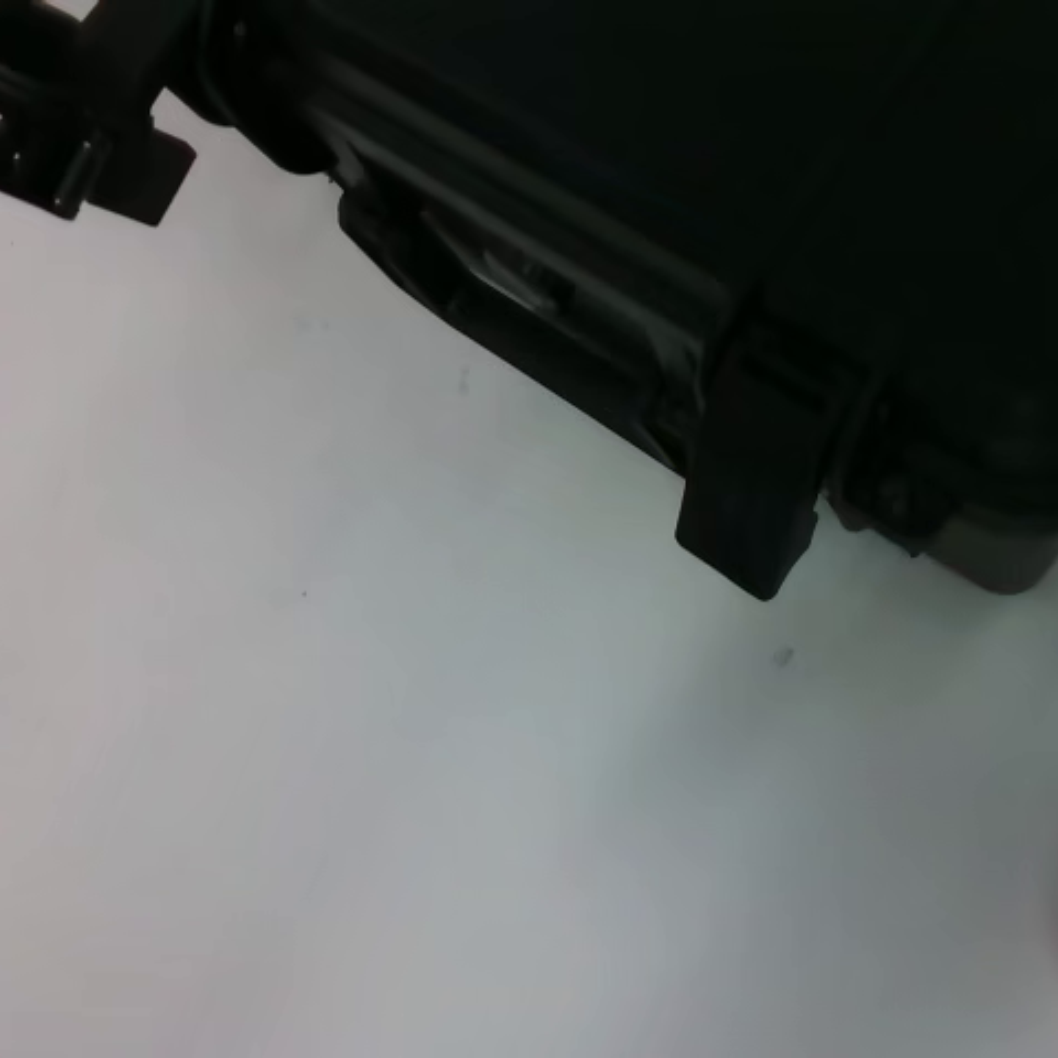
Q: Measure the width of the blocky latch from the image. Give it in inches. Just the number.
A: 0.9
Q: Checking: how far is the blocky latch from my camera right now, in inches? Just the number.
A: 9.5
